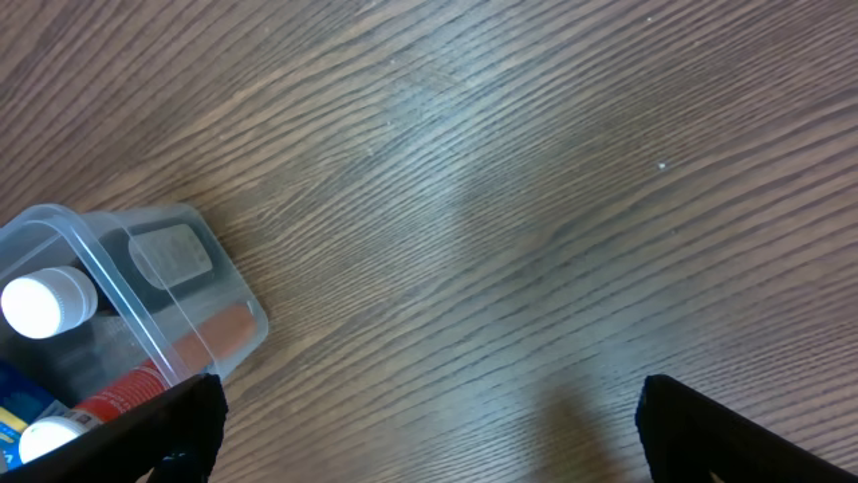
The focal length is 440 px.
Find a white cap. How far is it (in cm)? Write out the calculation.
Position in the image: (48, 299)
Edges: (39, 271), (60, 332)
Apparent span = sqrt((60 - 39)**2 + (332 - 271)**2) = 65 px
Actual span ~ 2.9 cm
Depth = focal length * actual span / apparent span = 440 * 2.9 / 65 = 19.6 cm
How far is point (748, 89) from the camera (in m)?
0.228
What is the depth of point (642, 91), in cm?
23.7
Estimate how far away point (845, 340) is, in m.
0.248
